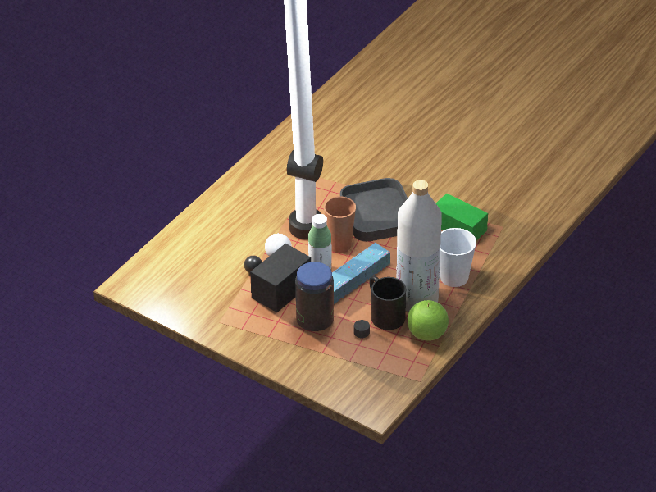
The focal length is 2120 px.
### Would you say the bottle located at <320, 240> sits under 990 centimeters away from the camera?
yep

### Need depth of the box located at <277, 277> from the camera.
about 434 centimeters

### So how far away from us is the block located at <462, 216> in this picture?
about 452 centimeters

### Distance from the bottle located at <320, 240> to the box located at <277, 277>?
about 12 centimeters

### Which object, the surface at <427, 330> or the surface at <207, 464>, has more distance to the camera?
the surface at <207, 464>

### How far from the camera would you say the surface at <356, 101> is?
about 489 centimeters

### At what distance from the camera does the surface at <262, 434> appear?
about 526 centimeters

